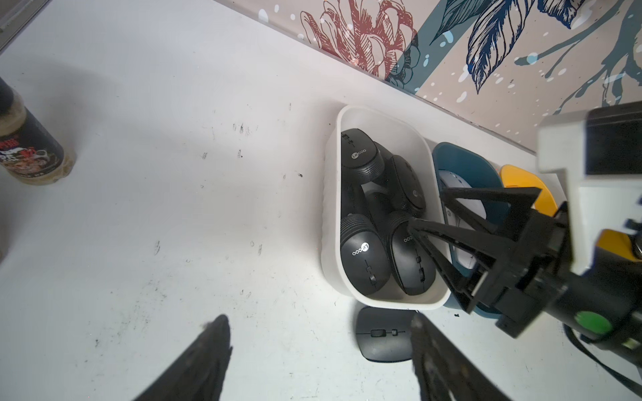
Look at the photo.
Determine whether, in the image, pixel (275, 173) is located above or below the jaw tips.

above

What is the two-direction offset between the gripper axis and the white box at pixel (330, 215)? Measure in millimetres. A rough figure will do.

right 13 mm; down 47 mm

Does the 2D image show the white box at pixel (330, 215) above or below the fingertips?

above

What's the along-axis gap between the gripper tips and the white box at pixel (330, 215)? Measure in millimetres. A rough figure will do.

157 mm

